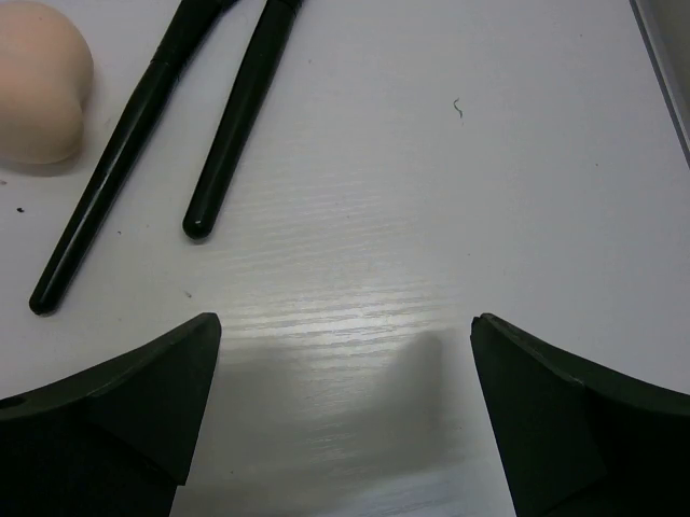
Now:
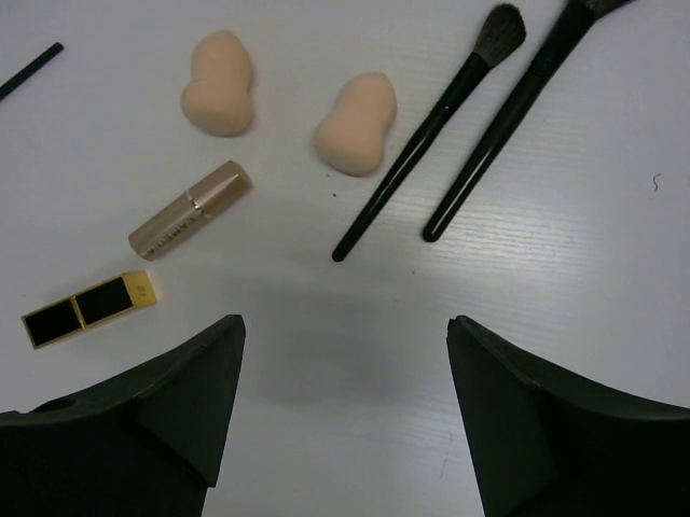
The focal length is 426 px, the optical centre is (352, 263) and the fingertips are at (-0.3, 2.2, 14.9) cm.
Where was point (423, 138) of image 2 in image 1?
[147, 94]
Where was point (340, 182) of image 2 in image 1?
[26, 188]
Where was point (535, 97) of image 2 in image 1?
[289, 29]
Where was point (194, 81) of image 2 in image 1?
out of view
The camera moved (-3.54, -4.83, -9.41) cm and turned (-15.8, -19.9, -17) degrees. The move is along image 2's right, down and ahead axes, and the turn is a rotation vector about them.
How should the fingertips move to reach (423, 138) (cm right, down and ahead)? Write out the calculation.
Same point in image 1: (147, 94)
Lens distortion: small
Corrected for the turn = (147, 94) rotated by (15.8, 19.9, 17) degrees = (367, -78)
Parallax in y = -78 - 138 = -216 px
Pixels from centre = -78 - 263 = -341 px
Depth = (focal length · move down - pixels from centre · move ahead) / parallax = (426 · (-4.83) - (-341) · (-9.41)) / (-216) = (-2057.58 - 3208.81) / (-216) = -5266.39 / (-216) = 24.4 cm
Right of the camera = (x - centre x) · depth / focal length = (423 - 352) · 24.4 / 426 = 4.1 cm
Down from the camera = (y - centre y) · depth / focal length = (138 - 263) · 24.4 / 426 = -7.2 cm
Offset = (right, down, depth) - fingertips = (4.1, -7.2, 24.4) - (-0.3, 2.2, 14.9) = (4.4, -9.4, 9.5) cm
Between the fingers? no
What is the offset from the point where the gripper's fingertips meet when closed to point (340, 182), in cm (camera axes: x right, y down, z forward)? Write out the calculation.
Same point in image 1: (26, 188)
Lens distortion: small
Corrected for the turn = (26, 188) rotated by (15.8, 19.9, 17) degrees = (243, 14)
Parallax in y = 14 - 182 = -168 px
Pixels from centre = 14 - 263 = -249 px
Depth = (focal length · move down - pixels from centre · move ahead) / parallax = (426 · (-4.83) - (-249) · (-9.41)) / (-168) = (-2057.58 - 2343.09) / (-168) = -4400.67 / (-168) = 26.2 cm
Right of the camera = (x - centre x) · depth / focal length = (340 - 352) · 26.2 / 426 = -0.7 cm
Down from the camera = (y - centre y) · depth / focal length = (182 - 263) · 26.2 / 426 = -5.0 cm
Offset = (right, down, depth) - fingertips = (-0.7, -5.0, 26.2) - (-0.3, 2.2, 14.9) = (-0.4, -7.2, 11.3) cm
Between the fingers? no
